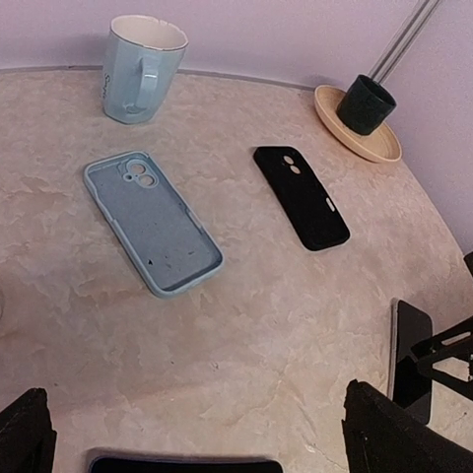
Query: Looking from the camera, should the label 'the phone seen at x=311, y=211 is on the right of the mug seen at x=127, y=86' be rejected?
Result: no
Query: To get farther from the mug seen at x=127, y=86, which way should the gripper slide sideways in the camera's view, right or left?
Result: right
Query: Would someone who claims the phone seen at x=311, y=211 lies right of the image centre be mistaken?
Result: no
